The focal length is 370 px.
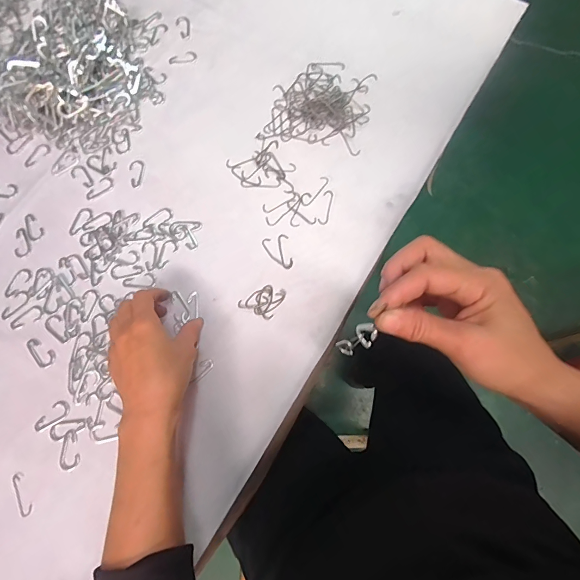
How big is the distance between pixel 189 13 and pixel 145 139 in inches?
8.15

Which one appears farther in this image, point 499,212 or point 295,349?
point 499,212

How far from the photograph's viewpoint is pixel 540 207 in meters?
1.225

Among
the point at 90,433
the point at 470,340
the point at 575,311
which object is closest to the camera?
the point at 470,340

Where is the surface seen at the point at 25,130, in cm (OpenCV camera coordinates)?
(-33.2, -19.9, 46.4)

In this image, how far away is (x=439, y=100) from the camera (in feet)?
1.554

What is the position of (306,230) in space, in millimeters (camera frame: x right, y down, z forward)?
(19, -68, 431)

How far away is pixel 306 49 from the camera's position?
1.658 feet

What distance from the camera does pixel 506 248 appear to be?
4.320ft

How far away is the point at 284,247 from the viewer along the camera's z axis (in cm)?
42.5

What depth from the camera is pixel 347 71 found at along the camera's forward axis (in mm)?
492

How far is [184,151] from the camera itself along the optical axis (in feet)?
1.511

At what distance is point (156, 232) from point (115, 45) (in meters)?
0.268

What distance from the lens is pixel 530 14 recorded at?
1.928 meters

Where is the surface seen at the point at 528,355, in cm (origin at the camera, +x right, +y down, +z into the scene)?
(14.0, 3.8, 22.2)

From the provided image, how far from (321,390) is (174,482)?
86.3 cm

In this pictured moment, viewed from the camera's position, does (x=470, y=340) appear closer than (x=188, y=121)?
Yes

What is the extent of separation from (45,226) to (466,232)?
132.7 centimetres

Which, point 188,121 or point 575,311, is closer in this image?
point 188,121

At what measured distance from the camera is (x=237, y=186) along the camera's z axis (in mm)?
447

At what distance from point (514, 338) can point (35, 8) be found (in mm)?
709

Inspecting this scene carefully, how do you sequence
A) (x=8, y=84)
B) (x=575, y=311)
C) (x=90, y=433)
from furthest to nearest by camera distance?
(x=575, y=311)
(x=8, y=84)
(x=90, y=433)

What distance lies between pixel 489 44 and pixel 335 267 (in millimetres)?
370
